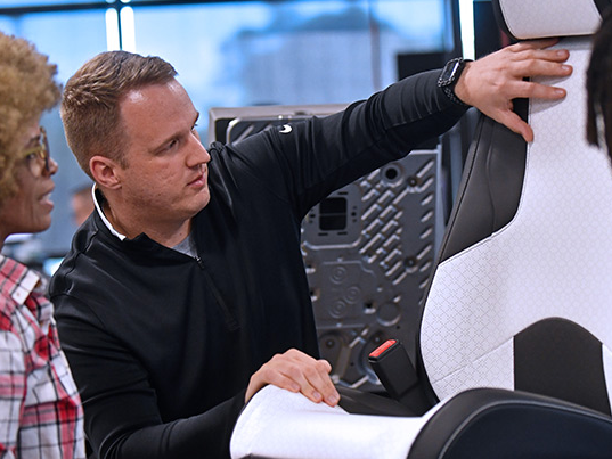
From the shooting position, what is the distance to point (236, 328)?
5.58 feet

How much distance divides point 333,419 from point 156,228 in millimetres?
569

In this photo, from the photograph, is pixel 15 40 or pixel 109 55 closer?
pixel 15 40

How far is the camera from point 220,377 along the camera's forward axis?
5.56 feet

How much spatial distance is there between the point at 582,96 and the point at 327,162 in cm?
44

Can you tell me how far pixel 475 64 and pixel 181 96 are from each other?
0.45m

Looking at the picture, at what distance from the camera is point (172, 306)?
167cm

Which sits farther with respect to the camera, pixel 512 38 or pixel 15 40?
pixel 512 38

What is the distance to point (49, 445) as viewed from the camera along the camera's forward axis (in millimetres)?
1063

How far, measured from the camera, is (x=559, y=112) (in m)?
1.71

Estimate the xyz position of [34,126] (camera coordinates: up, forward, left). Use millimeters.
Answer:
(97, 1103, 258)

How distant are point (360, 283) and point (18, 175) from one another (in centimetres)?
126

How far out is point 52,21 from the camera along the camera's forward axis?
7.15m

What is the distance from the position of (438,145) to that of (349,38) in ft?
16.8

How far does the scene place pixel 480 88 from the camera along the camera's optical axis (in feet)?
5.64

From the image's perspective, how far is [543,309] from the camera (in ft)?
5.53

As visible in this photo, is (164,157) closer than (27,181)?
No

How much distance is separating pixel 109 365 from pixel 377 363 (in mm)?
392

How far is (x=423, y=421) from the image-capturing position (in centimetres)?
119

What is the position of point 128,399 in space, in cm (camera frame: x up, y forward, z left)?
(-24, 162, 25)

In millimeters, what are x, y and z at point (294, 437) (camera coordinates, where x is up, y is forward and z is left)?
(-236, 1269, 13)
